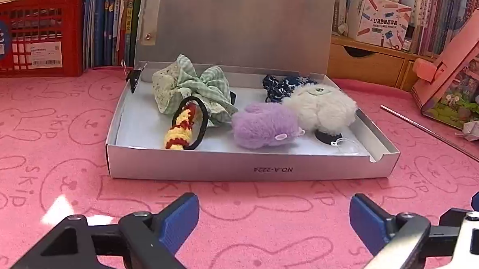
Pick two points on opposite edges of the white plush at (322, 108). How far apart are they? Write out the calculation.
Physical size ≈ 8.1 cm
Edge pixels: (302, 85), (342, 130)
Size in pixels = √((342 - 302)² + (130 - 85)²) = 60 px
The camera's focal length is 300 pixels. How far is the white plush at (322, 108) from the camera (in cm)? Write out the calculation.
Distance = focal length × physical size / size in pixels = 300 × 8.1 / 60 = 40.5 cm
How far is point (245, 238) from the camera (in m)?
0.22
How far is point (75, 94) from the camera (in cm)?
35.6
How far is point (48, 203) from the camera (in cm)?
19.5
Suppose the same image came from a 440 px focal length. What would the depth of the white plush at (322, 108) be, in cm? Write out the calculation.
Distance = focal length × physical size / size in pixels = 440 × 8.1 / 60 = 59.4 cm
